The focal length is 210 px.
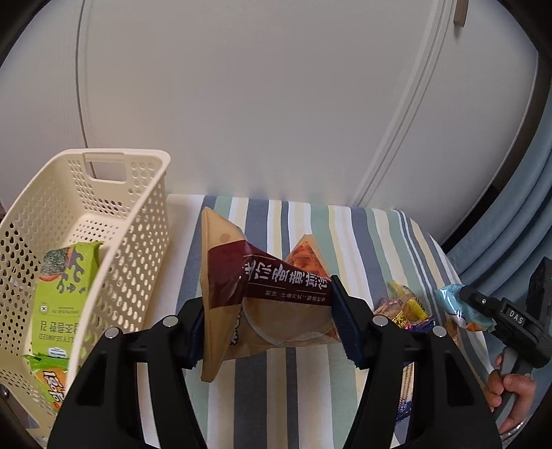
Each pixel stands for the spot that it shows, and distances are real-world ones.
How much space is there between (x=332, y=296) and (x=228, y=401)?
0.133 meters

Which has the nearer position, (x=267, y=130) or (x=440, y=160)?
(x=267, y=130)

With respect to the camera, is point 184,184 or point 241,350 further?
point 184,184

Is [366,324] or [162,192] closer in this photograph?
[366,324]

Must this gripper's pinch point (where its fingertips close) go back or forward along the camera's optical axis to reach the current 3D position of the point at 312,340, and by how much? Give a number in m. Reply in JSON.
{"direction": "back", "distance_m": 0.027}

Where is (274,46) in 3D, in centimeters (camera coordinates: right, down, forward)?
(0.1, -18.1, 15.7)

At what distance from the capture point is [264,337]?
0.294 ft

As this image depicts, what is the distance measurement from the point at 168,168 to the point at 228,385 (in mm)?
256

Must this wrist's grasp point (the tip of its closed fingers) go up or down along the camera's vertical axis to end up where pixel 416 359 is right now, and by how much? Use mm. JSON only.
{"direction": "down", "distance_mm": 17}

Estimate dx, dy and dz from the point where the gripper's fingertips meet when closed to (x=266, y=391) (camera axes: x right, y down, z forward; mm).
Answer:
(-6, 108, 14)

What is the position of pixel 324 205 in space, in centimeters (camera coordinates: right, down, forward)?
(7.9, -3.3, 32.4)

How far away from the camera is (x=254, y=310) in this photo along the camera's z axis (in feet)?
0.272

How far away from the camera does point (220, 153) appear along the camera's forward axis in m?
0.245

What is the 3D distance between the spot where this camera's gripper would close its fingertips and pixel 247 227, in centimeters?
14.3

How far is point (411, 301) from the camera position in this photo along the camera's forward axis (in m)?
0.197

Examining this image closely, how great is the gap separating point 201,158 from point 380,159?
0.815ft

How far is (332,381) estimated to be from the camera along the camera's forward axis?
0.158 meters

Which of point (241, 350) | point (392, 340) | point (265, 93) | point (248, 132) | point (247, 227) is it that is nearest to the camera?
point (392, 340)

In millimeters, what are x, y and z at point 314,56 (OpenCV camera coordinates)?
(42, -178, 167)

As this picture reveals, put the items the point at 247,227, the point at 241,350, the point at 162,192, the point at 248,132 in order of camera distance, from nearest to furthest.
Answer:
1. the point at 241,350
2. the point at 162,192
3. the point at 248,132
4. the point at 247,227

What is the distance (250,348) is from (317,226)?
22.5 centimetres

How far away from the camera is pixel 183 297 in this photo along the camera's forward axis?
187mm

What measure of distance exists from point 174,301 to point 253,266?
147 millimetres

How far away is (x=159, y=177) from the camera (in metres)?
0.143

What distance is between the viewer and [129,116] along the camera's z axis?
18.4 cm

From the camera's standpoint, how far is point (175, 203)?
0.264 meters

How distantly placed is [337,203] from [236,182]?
16.4cm
